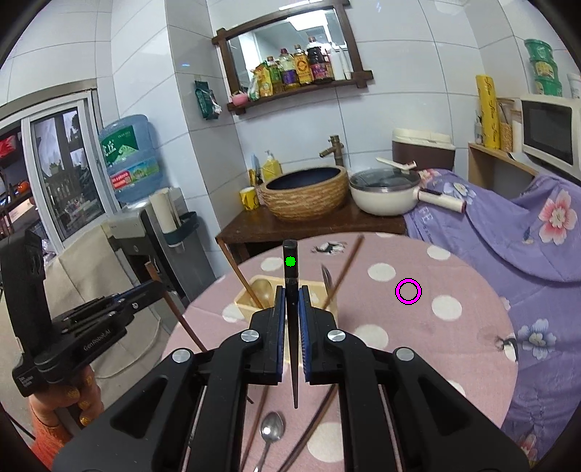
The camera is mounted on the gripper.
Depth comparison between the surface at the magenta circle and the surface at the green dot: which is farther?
the surface at the magenta circle
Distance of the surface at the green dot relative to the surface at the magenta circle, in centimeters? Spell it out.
forty-four centimetres
